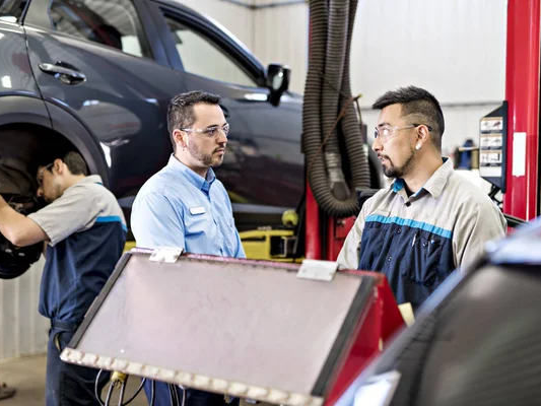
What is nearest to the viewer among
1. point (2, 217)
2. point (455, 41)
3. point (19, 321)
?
point (2, 217)

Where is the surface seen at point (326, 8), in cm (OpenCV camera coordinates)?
(31, -108, 408)

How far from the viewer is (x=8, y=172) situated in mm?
3494

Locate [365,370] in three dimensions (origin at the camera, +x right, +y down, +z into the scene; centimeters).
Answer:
(18, 32, 138)

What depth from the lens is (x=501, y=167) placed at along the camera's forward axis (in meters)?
3.51

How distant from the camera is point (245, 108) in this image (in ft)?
14.6

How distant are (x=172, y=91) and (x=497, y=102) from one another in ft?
19.4

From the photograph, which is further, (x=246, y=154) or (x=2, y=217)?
(x=246, y=154)

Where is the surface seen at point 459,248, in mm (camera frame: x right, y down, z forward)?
(570, 136, 2214)

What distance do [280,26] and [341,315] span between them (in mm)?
8886

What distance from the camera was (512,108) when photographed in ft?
11.4

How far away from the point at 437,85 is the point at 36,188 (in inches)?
262

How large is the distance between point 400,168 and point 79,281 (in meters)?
1.73

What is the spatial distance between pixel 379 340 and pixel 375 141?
45.8 inches

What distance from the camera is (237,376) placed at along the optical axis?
1.47 m

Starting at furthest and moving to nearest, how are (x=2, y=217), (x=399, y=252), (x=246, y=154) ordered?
(x=246, y=154)
(x=2, y=217)
(x=399, y=252)

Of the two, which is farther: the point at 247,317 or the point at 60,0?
the point at 60,0

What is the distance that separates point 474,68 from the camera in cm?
902

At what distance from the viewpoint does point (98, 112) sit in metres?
3.56

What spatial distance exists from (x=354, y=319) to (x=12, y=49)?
238 cm

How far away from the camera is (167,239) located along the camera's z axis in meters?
2.55

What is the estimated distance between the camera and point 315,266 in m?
1.58
